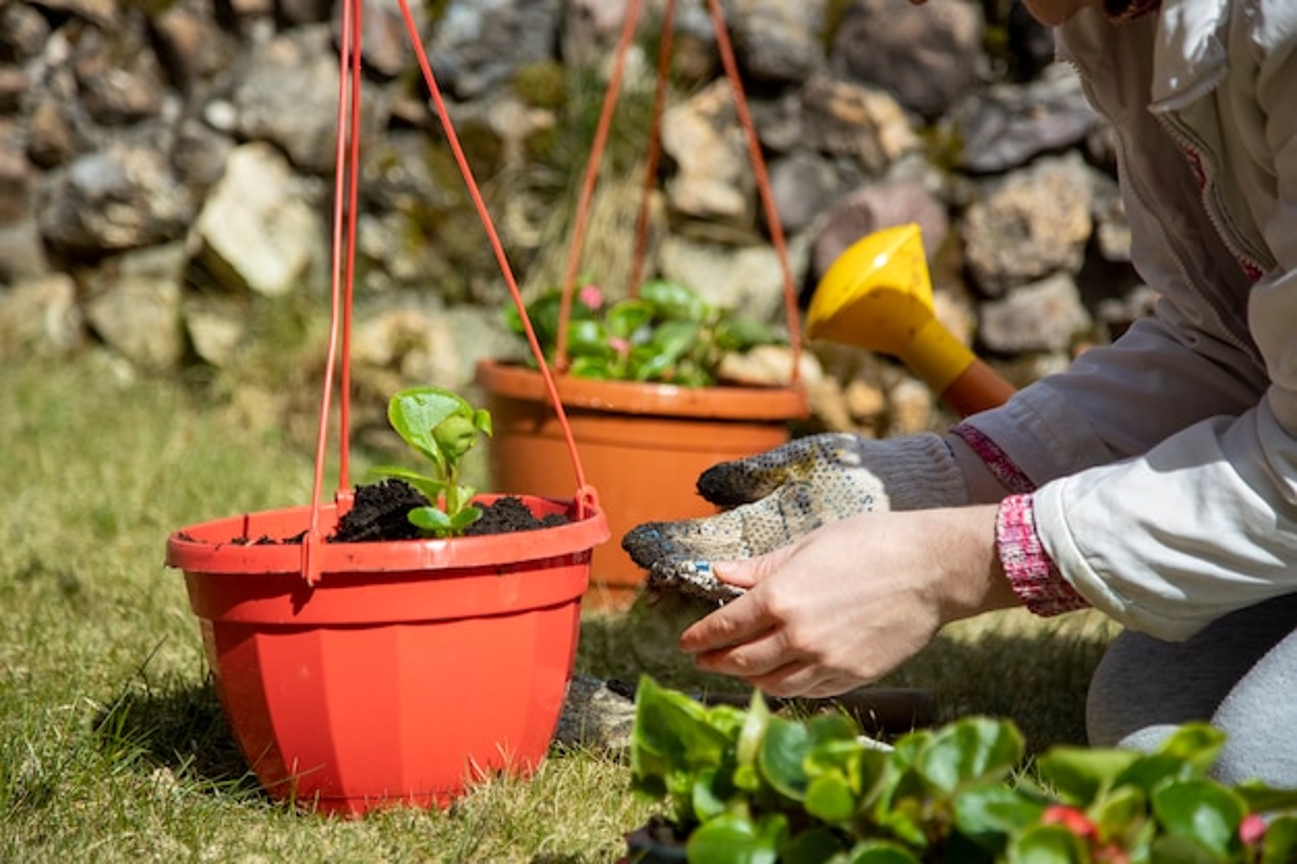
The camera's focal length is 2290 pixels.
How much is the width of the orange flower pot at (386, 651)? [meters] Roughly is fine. 0.2 m.
